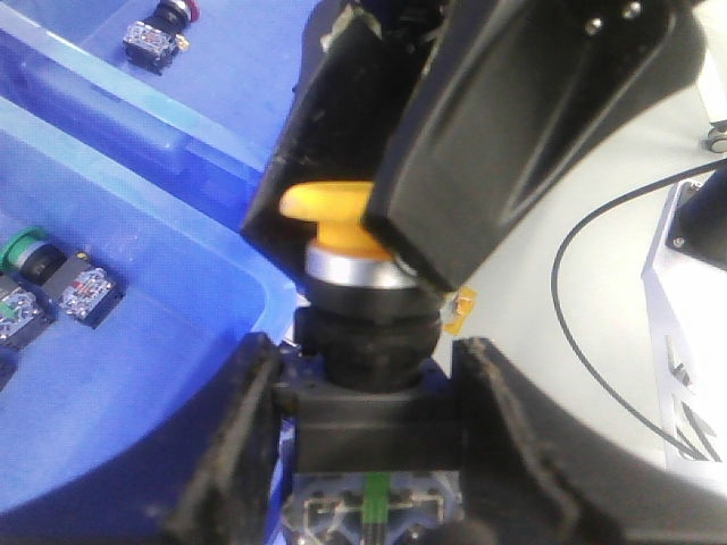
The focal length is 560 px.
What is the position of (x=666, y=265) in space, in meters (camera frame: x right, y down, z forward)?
(0.221, 0.013, 0.411)

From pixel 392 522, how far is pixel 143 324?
347 mm

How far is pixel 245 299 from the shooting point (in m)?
0.314

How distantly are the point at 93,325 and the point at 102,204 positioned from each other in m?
0.135

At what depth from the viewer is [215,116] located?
0.510 meters

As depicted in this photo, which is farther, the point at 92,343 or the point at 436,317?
the point at 92,343

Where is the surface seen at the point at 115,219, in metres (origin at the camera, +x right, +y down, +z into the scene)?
(-0.140, -0.015, 0.314)

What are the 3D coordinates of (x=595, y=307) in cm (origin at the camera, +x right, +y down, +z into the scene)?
(57.4, 14.9, 139.1)

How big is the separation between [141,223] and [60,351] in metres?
0.161

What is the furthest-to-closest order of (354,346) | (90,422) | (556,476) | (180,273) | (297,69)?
(297,69) > (90,422) > (180,273) > (354,346) > (556,476)

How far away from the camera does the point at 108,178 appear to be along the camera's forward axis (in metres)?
0.286

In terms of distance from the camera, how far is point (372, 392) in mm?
105

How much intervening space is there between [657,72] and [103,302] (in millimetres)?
382

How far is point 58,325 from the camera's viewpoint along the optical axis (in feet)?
1.318

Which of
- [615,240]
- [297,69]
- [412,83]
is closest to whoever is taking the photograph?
[412,83]

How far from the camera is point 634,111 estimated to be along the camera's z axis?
0.338 feet

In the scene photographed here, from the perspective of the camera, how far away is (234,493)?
76mm

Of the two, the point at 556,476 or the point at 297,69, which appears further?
the point at 297,69

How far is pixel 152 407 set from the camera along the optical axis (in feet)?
1.280

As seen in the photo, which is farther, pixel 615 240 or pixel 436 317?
pixel 615 240

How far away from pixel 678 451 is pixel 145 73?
53.5 centimetres

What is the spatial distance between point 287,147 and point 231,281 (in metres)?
0.198

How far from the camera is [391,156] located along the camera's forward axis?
0.084 metres
